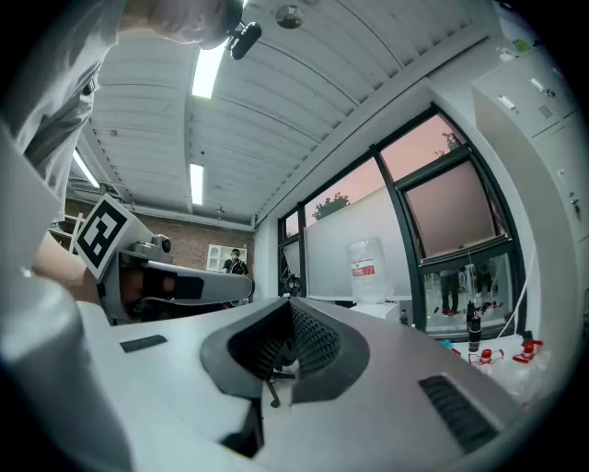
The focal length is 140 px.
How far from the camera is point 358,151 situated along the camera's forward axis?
1.636m

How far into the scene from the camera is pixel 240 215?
3.865 metres

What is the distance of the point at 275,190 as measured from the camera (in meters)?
2.908

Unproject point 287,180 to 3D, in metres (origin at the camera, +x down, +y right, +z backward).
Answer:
(-1.004, -0.096, -2.608)

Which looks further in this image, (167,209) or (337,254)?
(167,209)

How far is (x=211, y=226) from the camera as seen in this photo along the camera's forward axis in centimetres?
351.7

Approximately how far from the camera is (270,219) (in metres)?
3.518

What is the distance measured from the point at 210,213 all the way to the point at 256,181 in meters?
1.899

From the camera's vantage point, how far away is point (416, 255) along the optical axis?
3.273 ft

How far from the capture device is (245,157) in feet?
6.568

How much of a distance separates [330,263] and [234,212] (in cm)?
292.4

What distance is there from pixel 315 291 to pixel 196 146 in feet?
9.635

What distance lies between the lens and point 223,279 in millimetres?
116

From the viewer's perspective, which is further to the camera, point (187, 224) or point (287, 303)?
point (187, 224)

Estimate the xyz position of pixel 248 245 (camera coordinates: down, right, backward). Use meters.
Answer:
(0.409, -1.272, -3.929)

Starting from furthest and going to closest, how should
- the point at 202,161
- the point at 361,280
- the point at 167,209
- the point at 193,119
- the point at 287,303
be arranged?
the point at 167,209
the point at 202,161
the point at 193,119
the point at 361,280
the point at 287,303

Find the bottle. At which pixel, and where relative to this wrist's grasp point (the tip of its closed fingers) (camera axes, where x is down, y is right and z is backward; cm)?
(366, 270), offset (20.7, 50.3, -73.7)

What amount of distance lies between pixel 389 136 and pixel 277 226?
2.965 meters
